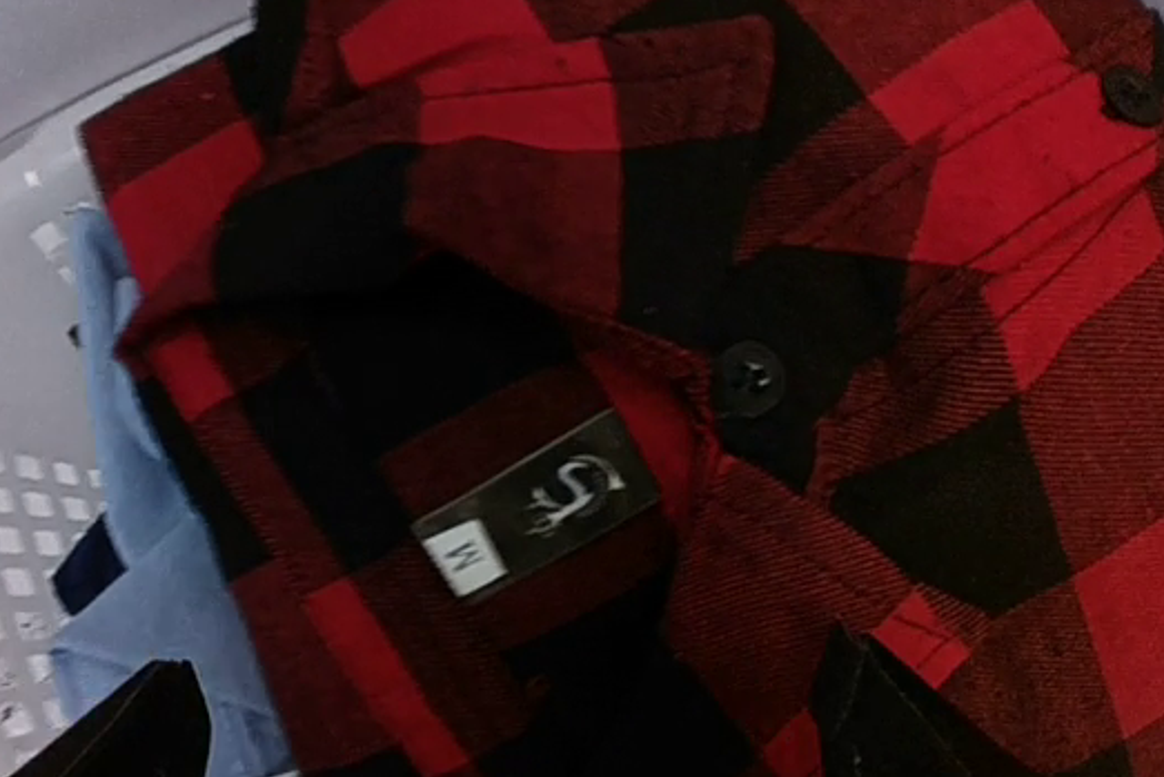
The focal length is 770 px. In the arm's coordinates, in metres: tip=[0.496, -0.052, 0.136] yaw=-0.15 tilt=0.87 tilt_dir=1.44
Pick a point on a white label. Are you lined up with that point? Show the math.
White label: at (464, 551)
Where the gripper would land if it went straight down: (498, 699)
Offset right in the image: about -0.005 m
Offset up in the image: about 0.025 m
Image right, in the arm's axes = (cos(yaw), sin(yaw)) = (cos(-0.15), sin(-0.15)) = (0.989, -0.149)
Image up, in the arm's axes = (-sin(yaw), cos(yaw)) = (0.149, 0.989)
Move = offset right * image right + offset up * image up = -0.005 * (0.989, -0.149) + 0.025 * (0.149, 0.989) = (-0.001, 0.025) m
Goal = tip + move = (0.496, -0.052) + (-0.001, 0.025) = (0.495, -0.027) m
Length of the move = sqrt((-0.001)^2 + 0.025^2) = 0.025 m
Lined up (within 0.02 m)? 0.025 >= 0.02, so no
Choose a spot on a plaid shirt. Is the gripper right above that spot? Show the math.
Plaid shirt: at (617, 87)
Where the gripper would land if it went straight down: (498, 699)
Offset right in the image: about 0.023 m
Offset up in the image: about 0.095 m
Image right, in the arm's axes = (cos(yaw), sin(yaw)) = (cos(-0.15), sin(-0.15)) = (0.989, -0.149)
Image up, in the arm's axes = (-sin(yaw), cos(yaw)) = (0.149, 0.989)
Move = offset right * image right + offset up * image up = 0.023 * (0.989, -0.149) + 0.095 * (0.149, 0.989) = (0.037, 0.091) m
Goal = tip + move = (0.496, -0.052) + (0.037, 0.091) = (0.533, 0.039) m
Length of the move = sqrt(0.037^2 + 0.091^2) = 0.098 m
Lined up (within 0.02 m)? 0.098 >= 0.02, so no
